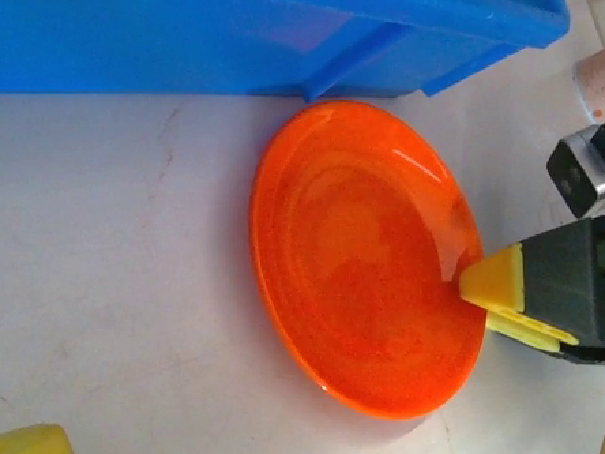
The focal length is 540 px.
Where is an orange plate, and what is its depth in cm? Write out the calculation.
Pixel: (363, 232)
Endpoints: (317, 105), (419, 414)
Span in pixels = sqrt((419 - 317)^2 + (414 - 105)^2) = 325 px
Real span: about 14.6 cm
Depth = focal length * real span / span in pixels = 540 * 14.6 / 325 = 24.3 cm
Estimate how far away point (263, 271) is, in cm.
20.6
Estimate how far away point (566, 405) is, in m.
0.354
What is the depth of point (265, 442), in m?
0.205
